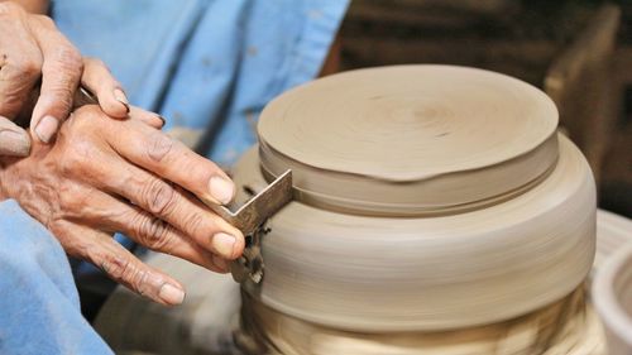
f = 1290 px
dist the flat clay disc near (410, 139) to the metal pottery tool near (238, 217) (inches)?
4.9 in
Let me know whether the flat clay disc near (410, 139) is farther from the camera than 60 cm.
Yes
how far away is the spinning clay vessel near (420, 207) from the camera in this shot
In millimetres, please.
785 mm
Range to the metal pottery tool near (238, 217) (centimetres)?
78.0 cm
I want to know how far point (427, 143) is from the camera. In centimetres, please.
81.5 cm
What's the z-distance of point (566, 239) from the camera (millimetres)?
803 mm
